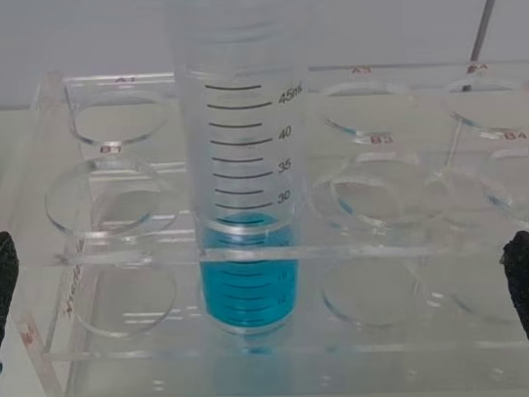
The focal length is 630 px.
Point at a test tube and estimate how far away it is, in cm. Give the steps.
Position in the image: (251, 134)
Opposite edges: (187, 152), (303, 148)
Span in the image = sqrt((303 - 187)^2 + (152 - 148)^2) = 116 px
Actual span ≈ 2.6 cm
Distance from the camera = focal length * actual span / span in the image = 630 * 2.6 / 116 = 14.1 cm
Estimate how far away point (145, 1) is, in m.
0.280
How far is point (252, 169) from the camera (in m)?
0.139
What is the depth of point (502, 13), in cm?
28.6
